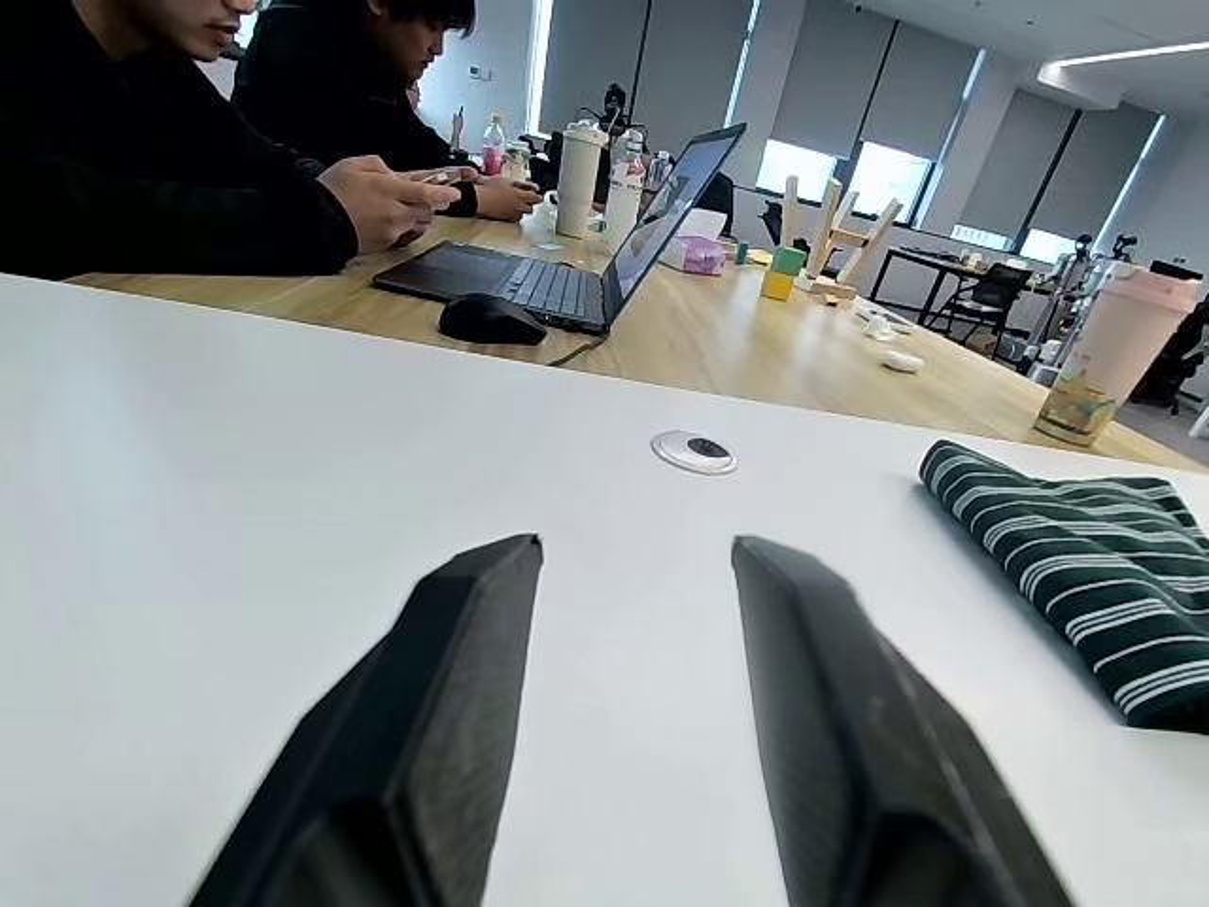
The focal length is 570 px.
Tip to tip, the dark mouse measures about 8.0 centimeters.
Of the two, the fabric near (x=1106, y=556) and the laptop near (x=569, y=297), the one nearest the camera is the fabric.
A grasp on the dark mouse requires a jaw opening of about 3.8 centimeters.
